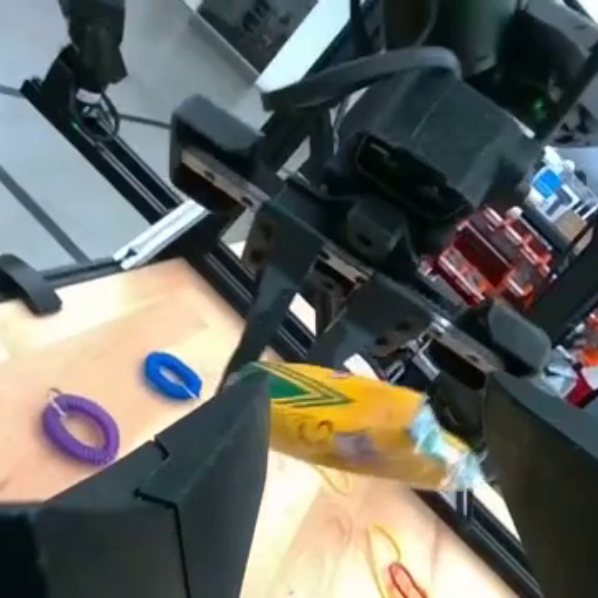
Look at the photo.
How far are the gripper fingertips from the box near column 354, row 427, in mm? Approximately 31 millimeters.
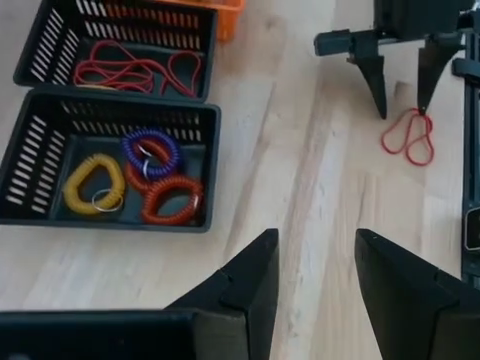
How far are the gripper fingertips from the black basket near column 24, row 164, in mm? Approximately 260 millimeters.
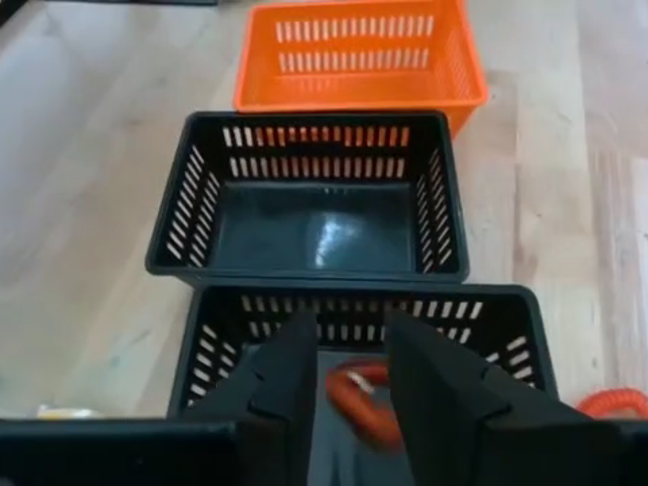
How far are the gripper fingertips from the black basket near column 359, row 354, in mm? Approximately 133 millimeters.
